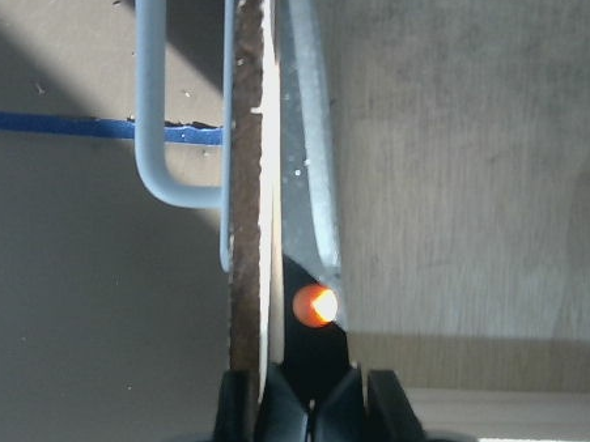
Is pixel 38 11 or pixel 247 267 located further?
pixel 38 11

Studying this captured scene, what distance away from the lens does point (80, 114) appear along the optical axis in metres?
0.336

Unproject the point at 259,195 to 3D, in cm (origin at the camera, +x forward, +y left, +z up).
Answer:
(16.9, 1.0, 0.7)

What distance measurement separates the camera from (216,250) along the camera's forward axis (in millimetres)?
347

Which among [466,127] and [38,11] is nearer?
[466,127]

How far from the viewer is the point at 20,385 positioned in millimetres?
340

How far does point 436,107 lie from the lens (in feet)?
0.773

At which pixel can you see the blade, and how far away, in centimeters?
(315, 202), 14.7 centimeters

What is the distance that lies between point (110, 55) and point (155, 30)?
0.150 metres

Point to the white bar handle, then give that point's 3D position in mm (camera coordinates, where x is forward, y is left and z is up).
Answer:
(153, 97), at (201, 46, 41)

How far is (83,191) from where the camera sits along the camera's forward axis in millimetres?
338

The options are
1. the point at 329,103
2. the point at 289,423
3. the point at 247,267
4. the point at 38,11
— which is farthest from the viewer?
the point at 38,11

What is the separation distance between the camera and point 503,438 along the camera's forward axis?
197 millimetres

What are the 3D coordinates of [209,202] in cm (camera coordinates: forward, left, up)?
(20.1, 2.8, 0.6)

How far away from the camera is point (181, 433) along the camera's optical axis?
35.1 cm

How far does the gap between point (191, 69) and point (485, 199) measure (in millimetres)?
183

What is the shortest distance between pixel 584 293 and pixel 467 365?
0.052 m

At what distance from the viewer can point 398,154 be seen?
23.6cm
